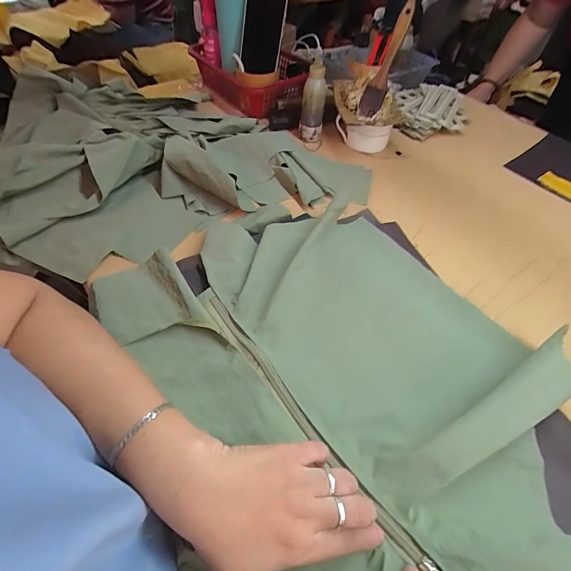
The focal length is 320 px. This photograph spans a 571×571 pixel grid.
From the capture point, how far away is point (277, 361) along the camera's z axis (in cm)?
32.6

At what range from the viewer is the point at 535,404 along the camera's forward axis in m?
0.288

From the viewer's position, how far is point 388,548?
246 millimetres

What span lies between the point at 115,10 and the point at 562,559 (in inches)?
80.11

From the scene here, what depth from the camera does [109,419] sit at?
23.2 cm

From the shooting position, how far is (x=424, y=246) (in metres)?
0.477

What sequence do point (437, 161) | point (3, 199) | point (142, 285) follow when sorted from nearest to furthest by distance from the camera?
point (142, 285)
point (3, 199)
point (437, 161)

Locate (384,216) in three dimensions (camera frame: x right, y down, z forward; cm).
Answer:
(15.6, -10.8, 50.5)

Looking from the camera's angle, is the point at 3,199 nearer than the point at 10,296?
No

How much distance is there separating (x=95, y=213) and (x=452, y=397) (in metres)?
0.507

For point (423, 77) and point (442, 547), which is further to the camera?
point (423, 77)

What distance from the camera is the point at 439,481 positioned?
0.257 m

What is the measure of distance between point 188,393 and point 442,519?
0.783 feet

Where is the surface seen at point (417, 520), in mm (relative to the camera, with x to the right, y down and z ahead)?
(104, 185, 253)

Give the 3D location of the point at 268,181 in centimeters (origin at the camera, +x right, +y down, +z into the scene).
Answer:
(-2.9, -17.6, 54.4)

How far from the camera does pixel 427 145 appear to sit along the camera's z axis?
24.86 inches

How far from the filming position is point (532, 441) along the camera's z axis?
296 millimetres

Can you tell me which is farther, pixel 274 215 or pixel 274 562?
pixel 274 215

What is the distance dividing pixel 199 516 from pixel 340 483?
0.100m

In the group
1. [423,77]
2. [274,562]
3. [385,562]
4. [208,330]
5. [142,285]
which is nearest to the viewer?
[274,562]

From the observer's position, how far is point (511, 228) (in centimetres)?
49.5

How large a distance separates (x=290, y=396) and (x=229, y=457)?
94 mm

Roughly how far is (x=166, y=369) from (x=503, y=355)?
1.219 feet
